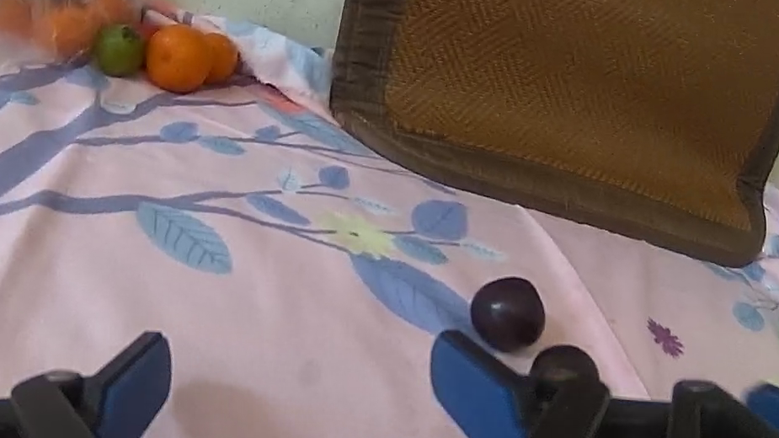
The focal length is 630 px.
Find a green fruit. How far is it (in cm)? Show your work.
Location: (119, 50)
Endpoints: (119, 24), (119, 77)
Span in the image = 77 - 24 = 53 px
Real span ≈ 2.9 cm
Depth = focal length · real span / span in the image = 630 · 2.9 / 53 = 34.5 cm
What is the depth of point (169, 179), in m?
0.259
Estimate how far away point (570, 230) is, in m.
0.346
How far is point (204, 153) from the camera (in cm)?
29.2
